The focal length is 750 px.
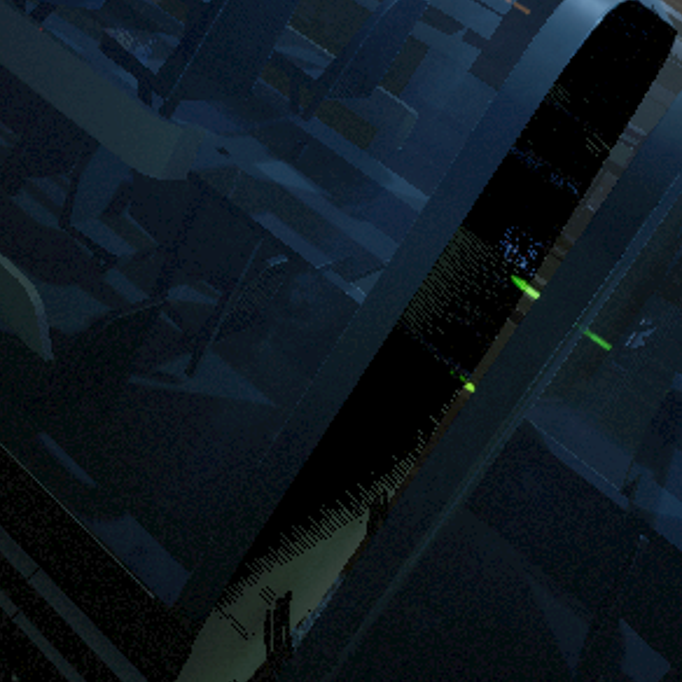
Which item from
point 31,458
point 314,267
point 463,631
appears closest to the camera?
point 314,267

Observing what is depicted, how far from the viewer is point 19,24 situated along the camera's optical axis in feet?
9.82

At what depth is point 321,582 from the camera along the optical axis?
5408 millimetres

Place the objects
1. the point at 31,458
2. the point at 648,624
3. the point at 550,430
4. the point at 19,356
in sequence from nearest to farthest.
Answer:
the point at 31,458, the point at 19,356, the point at 648,624, the point at 550,430

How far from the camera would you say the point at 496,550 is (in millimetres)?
5182

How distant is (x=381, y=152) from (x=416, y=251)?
292 inches

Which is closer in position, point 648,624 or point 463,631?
point 463,631

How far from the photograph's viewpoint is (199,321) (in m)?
5.09

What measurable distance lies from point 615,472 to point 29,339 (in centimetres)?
772

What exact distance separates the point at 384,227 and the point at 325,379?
1.68 metres

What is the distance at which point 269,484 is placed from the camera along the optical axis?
2702 mm

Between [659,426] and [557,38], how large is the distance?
86.7 inches

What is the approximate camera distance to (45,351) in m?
3.40

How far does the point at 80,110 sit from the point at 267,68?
7.55m

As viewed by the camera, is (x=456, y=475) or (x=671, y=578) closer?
(x=456, y=475)

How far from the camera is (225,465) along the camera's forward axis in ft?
15.6

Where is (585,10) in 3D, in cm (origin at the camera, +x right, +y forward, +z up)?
(74, 208, 101)

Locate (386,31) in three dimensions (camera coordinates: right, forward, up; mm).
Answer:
(248, 3925, 1717)

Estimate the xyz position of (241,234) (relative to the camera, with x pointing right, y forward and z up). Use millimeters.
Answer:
(-725, 5700, 825)

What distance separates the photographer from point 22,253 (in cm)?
545

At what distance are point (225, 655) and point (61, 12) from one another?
12.0 ft

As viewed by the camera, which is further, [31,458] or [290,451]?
[31,458]

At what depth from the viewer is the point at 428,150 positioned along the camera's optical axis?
11800mm
